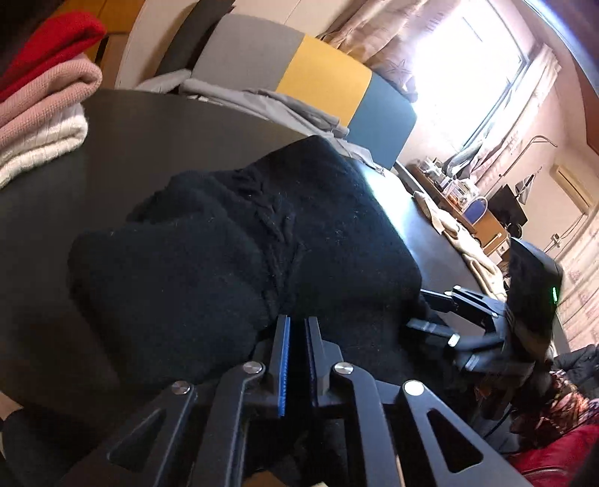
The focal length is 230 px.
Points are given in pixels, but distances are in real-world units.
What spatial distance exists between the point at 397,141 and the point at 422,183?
477 mm

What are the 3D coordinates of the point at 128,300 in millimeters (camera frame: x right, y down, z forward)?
(-80, 19, 90)

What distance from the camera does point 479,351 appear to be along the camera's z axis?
138 millimetres

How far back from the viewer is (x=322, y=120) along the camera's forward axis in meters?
0.800

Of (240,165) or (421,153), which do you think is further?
(421,153)

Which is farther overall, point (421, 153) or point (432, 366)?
point (421, 153)

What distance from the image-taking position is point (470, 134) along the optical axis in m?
1.300

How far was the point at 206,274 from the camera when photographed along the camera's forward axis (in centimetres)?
11.1

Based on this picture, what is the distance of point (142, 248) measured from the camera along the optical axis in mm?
104

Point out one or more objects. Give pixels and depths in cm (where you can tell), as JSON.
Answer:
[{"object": "dark table", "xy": [157, 127], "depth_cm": 25.2}, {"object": "black sweater", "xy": [243, 239]}]

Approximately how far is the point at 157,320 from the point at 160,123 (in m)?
0.320

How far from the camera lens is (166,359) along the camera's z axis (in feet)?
0.282

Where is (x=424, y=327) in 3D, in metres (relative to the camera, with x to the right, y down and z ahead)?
(0.107, 0.054, 0.163)

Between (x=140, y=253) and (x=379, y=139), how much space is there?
121.4 centimetres

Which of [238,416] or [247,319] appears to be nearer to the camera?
[238,416]

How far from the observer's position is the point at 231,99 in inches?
24.82

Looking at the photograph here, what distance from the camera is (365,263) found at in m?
0.172

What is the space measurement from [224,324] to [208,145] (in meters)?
0.267
